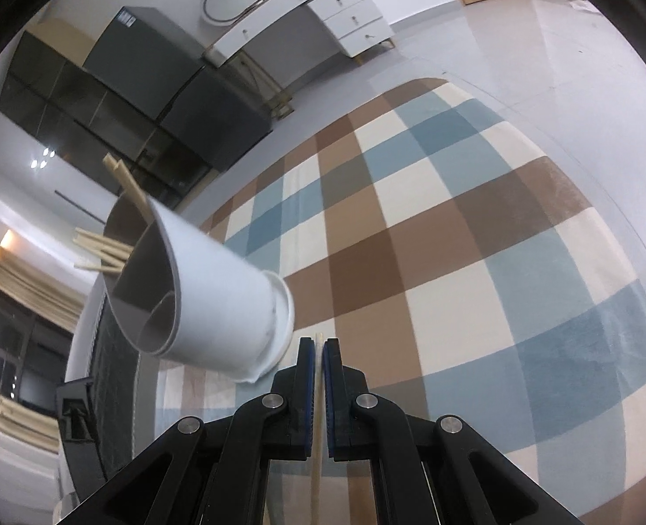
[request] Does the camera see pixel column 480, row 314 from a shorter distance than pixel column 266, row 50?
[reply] Yes
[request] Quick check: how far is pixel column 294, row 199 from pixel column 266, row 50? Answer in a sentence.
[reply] The segment joining pixel column 294, row 199 and pixel column 266, row 50 has a length of 77.3 in.
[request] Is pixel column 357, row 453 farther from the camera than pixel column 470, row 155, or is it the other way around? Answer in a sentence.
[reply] Of pixel column 357, row 453 and pixel column 470, row 155, the one with the larger depth is pixel column 470, row 155.
